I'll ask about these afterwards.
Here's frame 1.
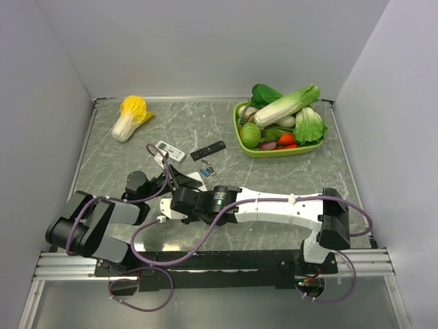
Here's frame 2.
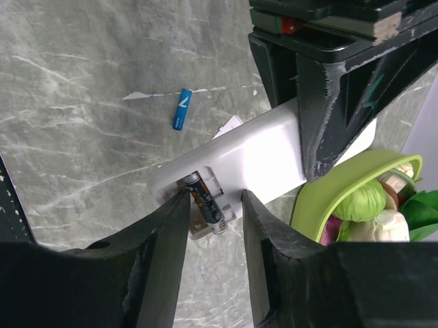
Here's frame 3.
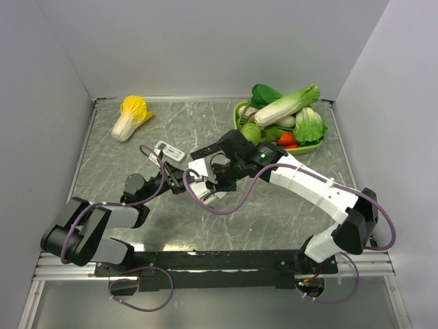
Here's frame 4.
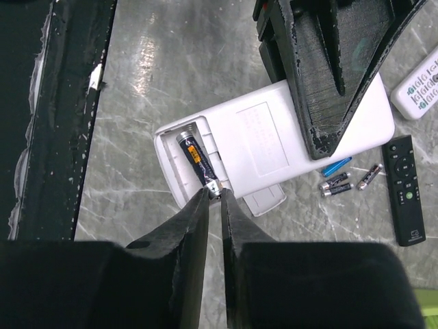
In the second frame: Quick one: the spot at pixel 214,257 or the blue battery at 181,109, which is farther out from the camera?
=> spot at pixel 214,257
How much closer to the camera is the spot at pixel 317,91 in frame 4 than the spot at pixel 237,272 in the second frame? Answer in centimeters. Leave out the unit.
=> 37
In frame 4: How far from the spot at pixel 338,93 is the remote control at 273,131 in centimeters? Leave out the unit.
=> 4
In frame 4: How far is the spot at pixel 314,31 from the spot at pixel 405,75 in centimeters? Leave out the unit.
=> 30
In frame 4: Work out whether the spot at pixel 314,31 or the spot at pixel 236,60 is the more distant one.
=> spot at pixel 236,60
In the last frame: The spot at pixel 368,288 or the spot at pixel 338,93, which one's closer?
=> spot at pixel 368,288
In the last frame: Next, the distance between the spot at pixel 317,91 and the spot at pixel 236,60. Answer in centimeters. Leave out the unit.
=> 21
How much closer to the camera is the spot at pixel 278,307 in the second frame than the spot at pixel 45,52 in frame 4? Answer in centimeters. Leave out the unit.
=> 24
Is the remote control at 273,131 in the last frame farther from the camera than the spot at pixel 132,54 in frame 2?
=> No
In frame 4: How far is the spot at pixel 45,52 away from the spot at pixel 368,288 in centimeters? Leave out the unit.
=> 38
